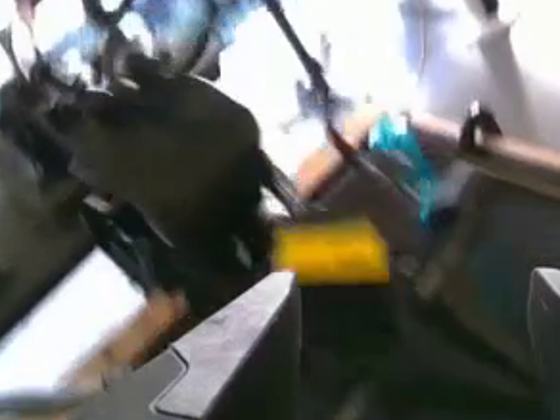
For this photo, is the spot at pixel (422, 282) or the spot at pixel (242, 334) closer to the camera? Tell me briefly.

The spot at pixel (242, 334), it seems.

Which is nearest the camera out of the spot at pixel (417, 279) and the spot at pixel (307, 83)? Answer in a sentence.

The spot at pixel (417, 279) is the nearer one.

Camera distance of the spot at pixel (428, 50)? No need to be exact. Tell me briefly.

Close to 289 centimeters.

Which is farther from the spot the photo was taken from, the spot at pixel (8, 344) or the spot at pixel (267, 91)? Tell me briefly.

Looks like the spot at pixel (267, 91).

